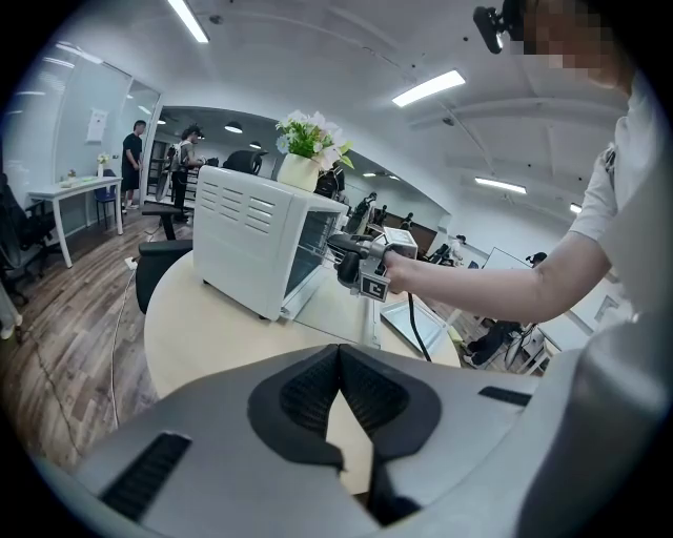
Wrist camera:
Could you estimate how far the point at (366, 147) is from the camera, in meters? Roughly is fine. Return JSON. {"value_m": 2.89}
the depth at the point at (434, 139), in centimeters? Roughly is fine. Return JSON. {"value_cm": 273}
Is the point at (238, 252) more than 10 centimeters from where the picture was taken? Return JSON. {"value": true}
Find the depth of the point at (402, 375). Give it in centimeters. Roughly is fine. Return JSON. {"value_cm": 6}
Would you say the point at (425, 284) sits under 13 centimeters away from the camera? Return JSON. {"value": false}
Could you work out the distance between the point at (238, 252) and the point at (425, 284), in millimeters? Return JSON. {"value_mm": 344}
